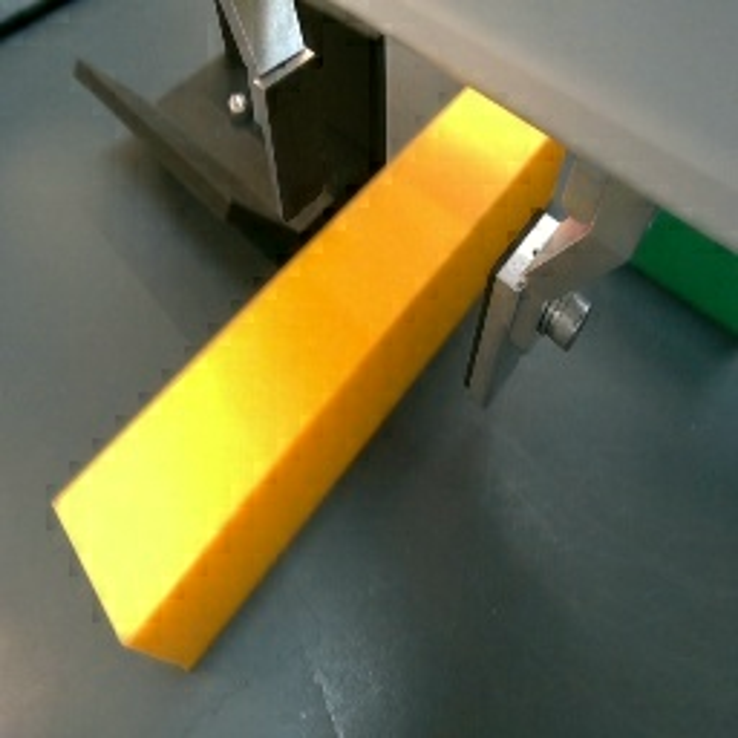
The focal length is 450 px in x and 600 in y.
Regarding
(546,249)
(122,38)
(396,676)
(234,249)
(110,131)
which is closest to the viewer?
(546,249)

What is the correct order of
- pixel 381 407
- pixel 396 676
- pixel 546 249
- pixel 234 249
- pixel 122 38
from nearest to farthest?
pixel 546 249, pixel 396 676, pixel 381 407, pixel 234 249, pixel 122 38

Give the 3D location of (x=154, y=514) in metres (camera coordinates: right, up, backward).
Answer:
(-0.051, -0.027, -0.111)

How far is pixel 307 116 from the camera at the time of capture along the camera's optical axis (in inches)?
5.88

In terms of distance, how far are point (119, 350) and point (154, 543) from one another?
9.5cm

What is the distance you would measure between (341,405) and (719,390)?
13.4cm

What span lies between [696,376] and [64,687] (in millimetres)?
218

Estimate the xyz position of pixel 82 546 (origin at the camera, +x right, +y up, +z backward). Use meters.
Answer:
(-0.068, -0.032, -0.108)

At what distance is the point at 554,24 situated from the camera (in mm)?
62

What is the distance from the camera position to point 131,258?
203mm

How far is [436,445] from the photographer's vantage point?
15.4 cm

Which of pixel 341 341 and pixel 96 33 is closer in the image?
pixel 341 341

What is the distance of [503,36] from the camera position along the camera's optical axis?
0.224ft

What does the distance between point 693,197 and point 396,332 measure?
0.083m

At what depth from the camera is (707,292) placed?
16.5 centimetres

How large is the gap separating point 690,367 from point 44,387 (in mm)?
244

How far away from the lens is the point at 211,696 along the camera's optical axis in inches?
4.97

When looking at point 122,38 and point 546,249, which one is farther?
point 122,38

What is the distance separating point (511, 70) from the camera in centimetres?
7.0

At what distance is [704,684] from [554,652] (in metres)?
0.038

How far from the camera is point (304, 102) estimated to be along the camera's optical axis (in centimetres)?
14.6

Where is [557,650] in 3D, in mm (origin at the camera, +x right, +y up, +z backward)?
(55, -59, -125)

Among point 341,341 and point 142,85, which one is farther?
point 142,85
